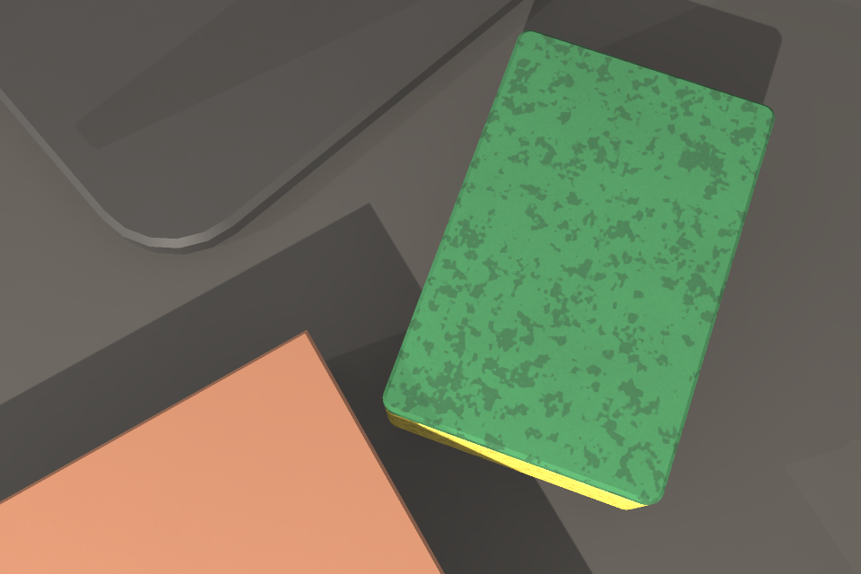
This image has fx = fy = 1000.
> What's the depth of the sponge @ (581, 272) in this frame, in cm? Tell me briefly.
24.4 cm, roughly.
> What's the depth of the spot at pixel (647, 433) in this frame, in cm? Tell me briefly.
23.4 cm, roughly.
> What's the depth of the spot at pixel (856, 278) in this frame, in cm? Tell me briefly.
27.7 cm, roughly.
> What's the depth of the spot at pixel (430, 214) in this frame, in cm? Tell me briefly.
28.2 cm, roughly.
> What's the depth of the spot at pixel (58, 0) in this frame, in cm? Tell me briefly.
28.9 cm, roughly.
